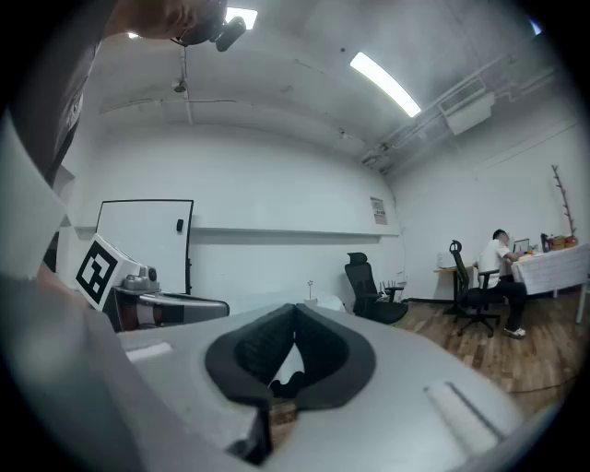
sensor-to-spot at [170, 259] distance: 100 cm
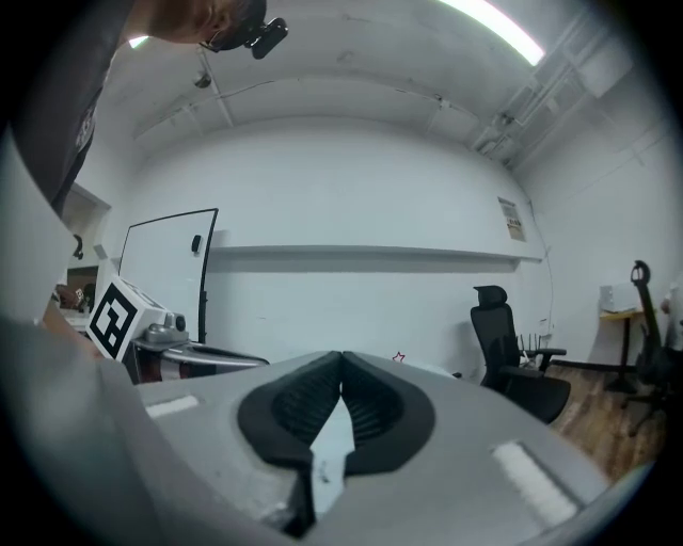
sensor-to-spot at [339, 251] distance: 121 cm
